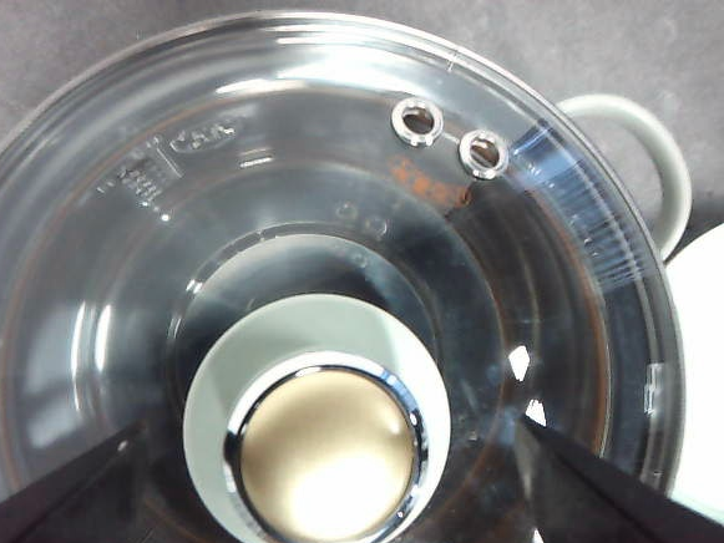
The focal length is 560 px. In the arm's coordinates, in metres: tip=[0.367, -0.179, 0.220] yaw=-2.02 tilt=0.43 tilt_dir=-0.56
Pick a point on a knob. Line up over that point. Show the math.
Knob: pixel (327, 455)
Spot straight below the gripper: (339, 434)
Gap right in the picture: about -0.003 m
Gap up in the picture: about -0.005 m
Picture right, in the arm's axes = (cos(yaw), sin(yaw)) = (cos(-2.02), sin(-2.02)) = (-0.434, -0.901)
Picture up, in the arm's axes = (-sin(yaw), cos(yaw)) = (0.901, -0.434)
Move = gap right * picture right + gap up * picture up = -0.003 * (-0.434, -0.901) + (-0.005) * (0.901, -0.434) = (-0.003, 0.005) m
Goal = tip + move = (0.367, -0.179) + (-0.003, 0.005) = (0.364, -0.174) m
Length of the move = sqrt((-0.003)^2 + 0.005^2) = 0.006 m
Lined up before the move (within 0.02 m)? 0.006 < 0.02, so yes
